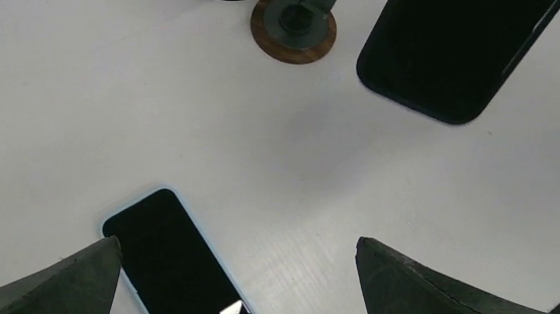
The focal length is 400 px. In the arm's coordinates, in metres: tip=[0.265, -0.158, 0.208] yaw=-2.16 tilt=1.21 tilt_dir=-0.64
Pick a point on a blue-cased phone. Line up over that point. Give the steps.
Blue-cased phone: pixel (179, 278)
Going straight down, the gripper lands at: (209, 293)
Offset right in the picture ≈ -0.025 m
Offset up in the picture ≈ 0.012 m
Picture right, in the arm's axes = (cos(yaw), sin(yaw)) = (cos(-2.16), sin(-2.16)) = (-0.556, -0.831)
Picture up, in the arm's axes = (-sin(yaw), cos(yaw)) = (0.831, -0.556)
Move = offset right × picture right + offset up × picture up = -0.025 × (-0.556, -0.831) + 0.012 × (0.831, -0.556) = (0.024, 0.014) m
Goal = tip + move = (0.265, -0.158) + (0.024, 0.014) = (0.289, -0.144) m
Distance to move = √(0.024² + 0.014²) = 0.028 m
Lined up to begin with (within 0.02 m)? 0.028 ≥ 0.02, so no
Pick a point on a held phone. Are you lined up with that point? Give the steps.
Held phone: pixel (457, 28)
Going straight down, the gripper lands at: (209, 293)
Offset right in the picture ≈ 0.108 m
Offset up in the picture ≈ 0.111 m
Picture right, in the arm's axes = (cos(yaw), sin(yaw)) = (cos(-2.16), sin(-2.16)) = (-0.556, -0.831)
Picture up, in the arm's axes = (-sin(yaw), cos(yaw)) = (0.831, -0.556)
Move = offset right × picture right + offset up × picture up = 0.108 × (-0.556, -0.831) + 0.111 × (0.831, -0.556) = (0.032, -0.151) m
Goal = tip + move = (0.265, -0.158) + (0.032, -0.151) = (0.297, -0.309) m
Distance to move = √(0.032² + (-0.151)²) = 0.154 m
Lined up (within 0.02 m)? 0.154 ≥ 0.02, so no
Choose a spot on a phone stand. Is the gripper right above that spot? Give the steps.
Phone stand: pixel (293, 24)
Going straight down, the gripper lands at: (209, 293)
Offset right in the picture ≈ 0.078 m
Offset up in the picture ≈ 0.271 m
Picture right, in the arm's axes = (cos(yaw), sin(yaw)) = (cos(-2.16), sin(-2.16)) = (-0.556, -0.831)
Picture up, in the arm's axes = (-sin(yaw), cos(yaw)) = (0.831, -0.556)
Move = offset right × picture right + offset up × picture up = 0.078 × (-0.556, -0.831) + 0.271 × (0.831, -0.556) = (0.182, -0.215) m
Goal = tip + move = (0.265, -0.158) + (0.182, -0.215) = (0.447, -0.373) m
Distance to move = √(0.182² + (-0.215)²) = 0.282 m
Lined up (within 0.02 m)? 0.282 ≥ 0.02, so no
